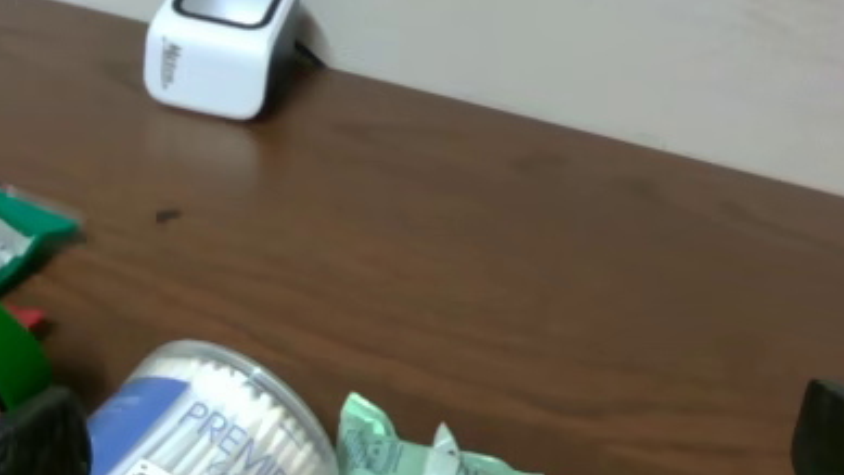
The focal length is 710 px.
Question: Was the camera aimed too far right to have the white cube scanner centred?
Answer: Yes.

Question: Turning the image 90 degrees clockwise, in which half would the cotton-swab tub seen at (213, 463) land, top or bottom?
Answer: Top.

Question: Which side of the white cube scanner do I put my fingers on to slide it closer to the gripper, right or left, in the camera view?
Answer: Left.

